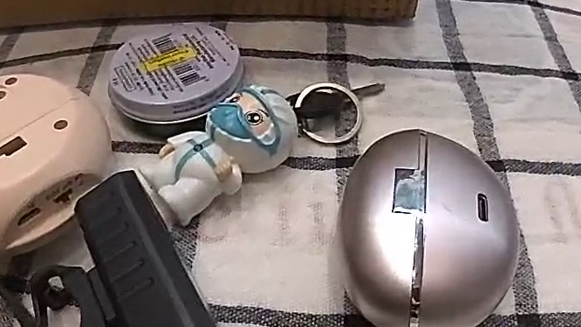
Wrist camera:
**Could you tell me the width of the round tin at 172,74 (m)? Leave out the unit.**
0.048

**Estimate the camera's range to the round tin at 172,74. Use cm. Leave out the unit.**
18.3

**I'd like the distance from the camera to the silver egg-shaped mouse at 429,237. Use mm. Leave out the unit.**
123

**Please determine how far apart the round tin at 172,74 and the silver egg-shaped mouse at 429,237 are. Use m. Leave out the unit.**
0.104

